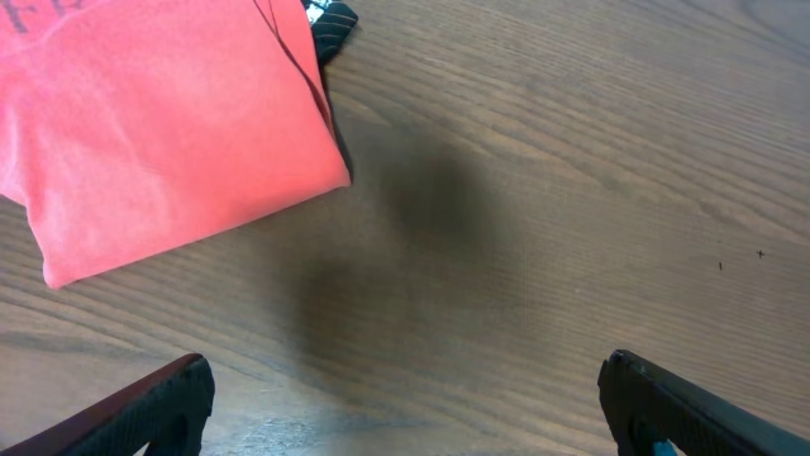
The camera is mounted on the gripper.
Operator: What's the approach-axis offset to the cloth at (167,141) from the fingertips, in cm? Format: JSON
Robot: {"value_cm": 14}
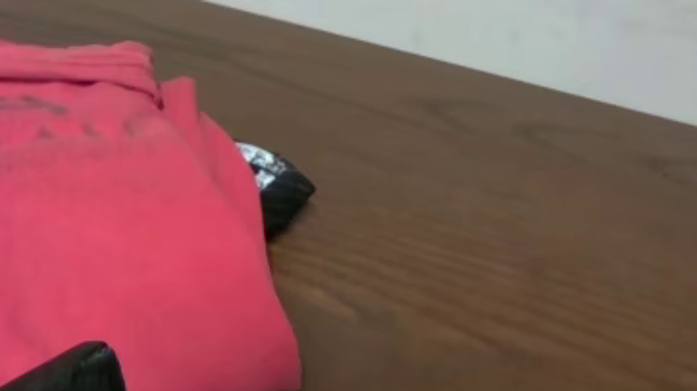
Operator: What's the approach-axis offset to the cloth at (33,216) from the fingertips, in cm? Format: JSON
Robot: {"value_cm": 14}
